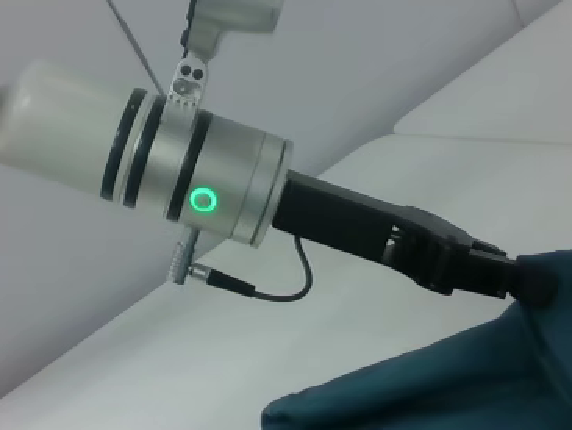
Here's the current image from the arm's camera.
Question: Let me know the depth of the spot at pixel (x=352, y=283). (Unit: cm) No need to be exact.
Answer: 70 cm

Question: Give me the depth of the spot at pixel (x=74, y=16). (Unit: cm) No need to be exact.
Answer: 83 cm

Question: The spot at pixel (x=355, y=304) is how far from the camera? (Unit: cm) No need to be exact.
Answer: 67 cm

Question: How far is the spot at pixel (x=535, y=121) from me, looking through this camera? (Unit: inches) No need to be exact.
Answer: 32 in

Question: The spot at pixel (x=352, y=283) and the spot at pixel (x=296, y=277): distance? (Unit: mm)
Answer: 69 mm

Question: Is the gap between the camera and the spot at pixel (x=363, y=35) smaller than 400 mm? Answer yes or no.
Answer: no

